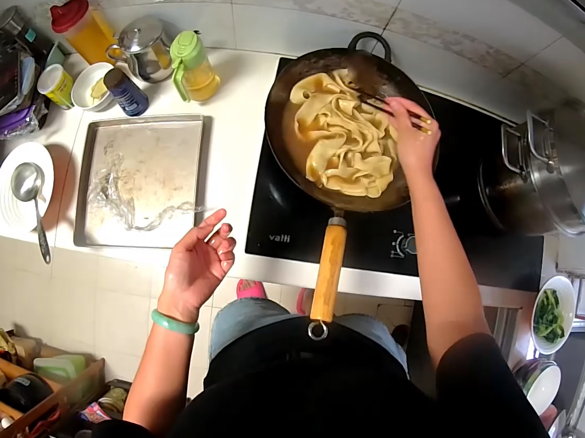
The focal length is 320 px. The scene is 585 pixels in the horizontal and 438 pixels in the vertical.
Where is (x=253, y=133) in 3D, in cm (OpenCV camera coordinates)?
(-8.1, -17.9, 65.3)

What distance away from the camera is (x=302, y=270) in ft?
2.078

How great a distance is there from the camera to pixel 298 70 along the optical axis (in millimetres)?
565

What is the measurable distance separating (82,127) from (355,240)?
2.406ft

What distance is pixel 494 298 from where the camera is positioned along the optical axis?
0.817m

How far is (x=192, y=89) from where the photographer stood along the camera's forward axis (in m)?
0.626

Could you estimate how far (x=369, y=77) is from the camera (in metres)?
0.589

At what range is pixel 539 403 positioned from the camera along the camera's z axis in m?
0.595

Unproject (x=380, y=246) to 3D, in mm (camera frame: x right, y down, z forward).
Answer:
(205, 61, 729)

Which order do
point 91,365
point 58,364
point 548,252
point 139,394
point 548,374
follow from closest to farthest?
point 139,394 → point 548,374 → point 548,252 → point 58,364 → point 91,365

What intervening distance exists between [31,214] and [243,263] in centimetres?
50.9

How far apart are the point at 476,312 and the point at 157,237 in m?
0.575

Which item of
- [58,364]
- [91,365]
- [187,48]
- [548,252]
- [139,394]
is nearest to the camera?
[139,394]

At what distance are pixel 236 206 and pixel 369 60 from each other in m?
0.400

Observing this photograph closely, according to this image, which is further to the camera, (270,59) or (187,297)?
(270,59)

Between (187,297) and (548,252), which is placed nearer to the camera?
(187,297)

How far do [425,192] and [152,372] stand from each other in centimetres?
44.7

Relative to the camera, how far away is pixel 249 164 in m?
0.646

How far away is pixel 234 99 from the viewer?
0.670 meters

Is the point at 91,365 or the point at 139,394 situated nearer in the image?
the point at 139,394

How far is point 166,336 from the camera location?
1.202 ft

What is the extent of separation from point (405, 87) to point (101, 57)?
0.686m

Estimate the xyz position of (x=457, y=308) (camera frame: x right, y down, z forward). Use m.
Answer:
(0.207, 0.109, 0.357)
